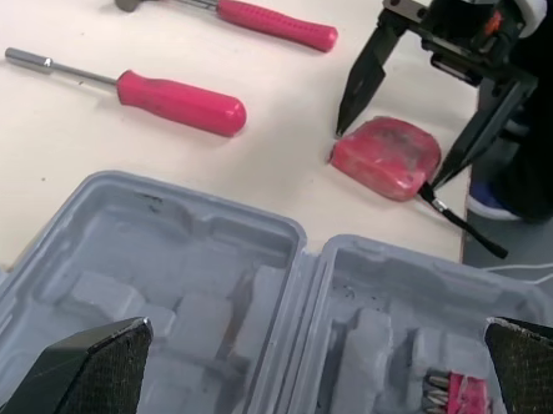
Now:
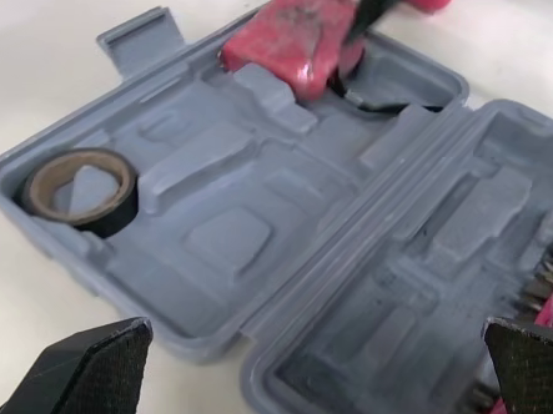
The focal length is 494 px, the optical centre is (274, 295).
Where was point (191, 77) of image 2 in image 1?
[23, 306]
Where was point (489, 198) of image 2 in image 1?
[362, 349]
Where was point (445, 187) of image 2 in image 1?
[321, 354]
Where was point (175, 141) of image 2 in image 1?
hidden
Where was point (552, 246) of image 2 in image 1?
[428, 377]
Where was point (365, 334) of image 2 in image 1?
out of view
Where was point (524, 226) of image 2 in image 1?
[398, 359]
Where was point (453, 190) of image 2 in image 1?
[329, 351]
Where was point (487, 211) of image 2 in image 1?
[365, 364]
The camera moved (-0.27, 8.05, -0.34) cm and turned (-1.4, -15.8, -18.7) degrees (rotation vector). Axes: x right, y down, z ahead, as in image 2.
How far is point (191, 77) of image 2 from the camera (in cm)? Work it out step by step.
Same point in image 1: (23, 306)
Lens distortion: small
Without the rotation = (23, 306) rotated by (1.4, 15.8, 18.7) degrees = (185, 241)
Disparity in y = 241 - 77 = 164 px
Pixels from centre = 241 - 295 = -54 px
Depth = (focal length * move down - pixels from centre * move ahead) / disparity = (494 * 8.05 - (-54) * (-0.34)) / 164 = (3976.7 - 18.36) / 164 = 3958.34 / 164 = 24.1 cm
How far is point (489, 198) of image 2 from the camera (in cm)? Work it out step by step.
Same point in image 1: (362, 349)
Lens distortion: small
Without the rotation = (362, 349) rotated by (1.4, 15.8, 18.7) degrees = (488, 392)
Disparity in y = 392 - 198 = 194 px
Pixels from centre = 392 - 295 = 97 px
Depth = (focal length * move down - pixels from centre * move ahead) / disparity = (494 * 8.05 - 97 * (-0.34)) / 194 = (3976.7 - (-32.98)) / 194 = 4009.68 / 194 = 20.7 cm
